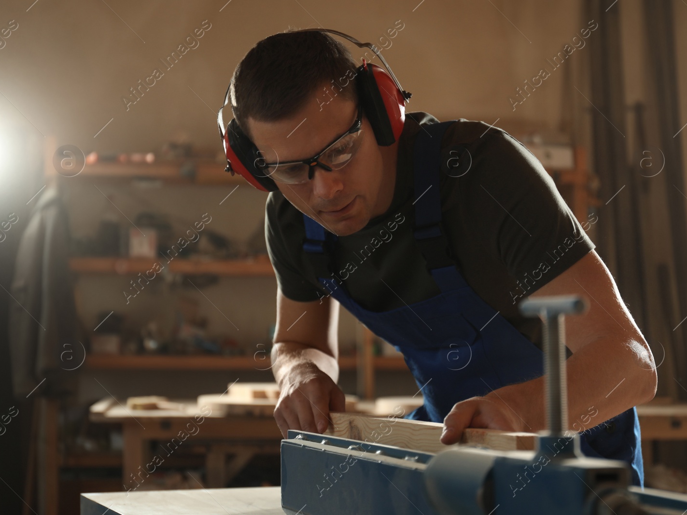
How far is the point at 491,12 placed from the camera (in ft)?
13.9

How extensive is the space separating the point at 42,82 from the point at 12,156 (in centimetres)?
49

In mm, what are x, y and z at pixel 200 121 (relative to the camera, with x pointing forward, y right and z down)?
(4001, -804, -764)

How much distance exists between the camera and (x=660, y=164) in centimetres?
363

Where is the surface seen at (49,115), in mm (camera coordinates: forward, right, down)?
(3863, -1588, -766)

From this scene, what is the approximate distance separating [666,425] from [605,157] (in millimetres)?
1506

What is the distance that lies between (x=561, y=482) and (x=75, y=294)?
3.32 m

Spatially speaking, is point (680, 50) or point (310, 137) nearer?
point (310, 137)

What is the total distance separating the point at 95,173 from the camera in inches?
139

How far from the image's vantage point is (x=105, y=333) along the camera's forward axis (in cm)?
363

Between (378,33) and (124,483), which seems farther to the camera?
(378,33)

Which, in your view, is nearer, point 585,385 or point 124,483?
point 585,385

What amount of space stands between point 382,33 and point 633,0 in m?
1.41

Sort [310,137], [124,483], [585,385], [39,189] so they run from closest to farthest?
[585,385] → [310,137] → [124,483] → [39,189]

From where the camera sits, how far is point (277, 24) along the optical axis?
13.3ft

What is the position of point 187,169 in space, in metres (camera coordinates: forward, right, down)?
(3.55, -0.78, -0.44)

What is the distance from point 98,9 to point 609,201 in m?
2.95

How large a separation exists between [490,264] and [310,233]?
0.38m

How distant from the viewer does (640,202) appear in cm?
366

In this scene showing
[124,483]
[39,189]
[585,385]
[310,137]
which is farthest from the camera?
[39,189]

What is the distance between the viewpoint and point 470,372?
139 centimetres

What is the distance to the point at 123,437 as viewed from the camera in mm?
3296

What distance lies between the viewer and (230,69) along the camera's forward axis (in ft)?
13.2
